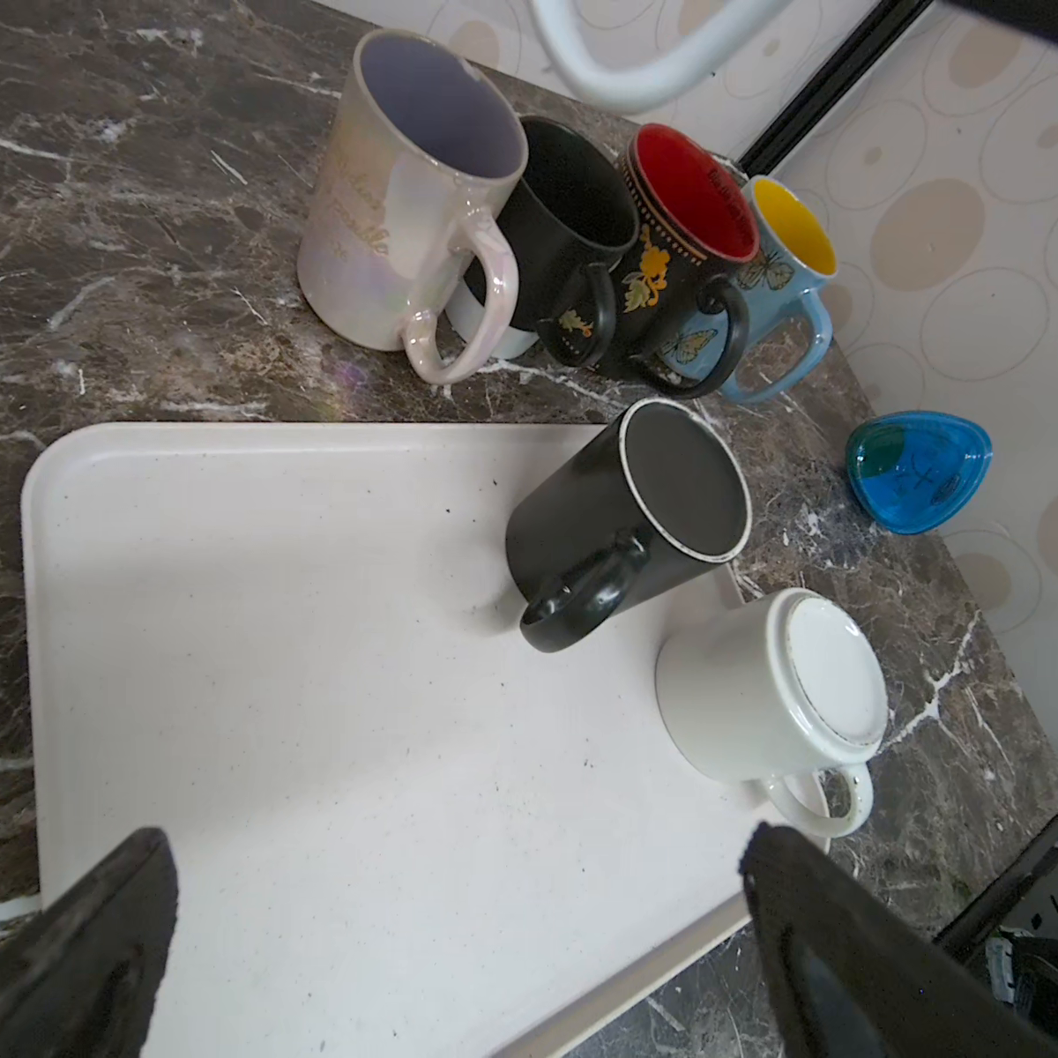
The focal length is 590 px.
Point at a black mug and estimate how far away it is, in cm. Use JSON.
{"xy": [630, 522], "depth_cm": 25.6}
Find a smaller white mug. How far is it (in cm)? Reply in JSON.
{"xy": [776, 685], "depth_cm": 27.6}
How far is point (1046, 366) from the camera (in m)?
0.564
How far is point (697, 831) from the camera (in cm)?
31.6
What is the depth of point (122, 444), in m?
0.252
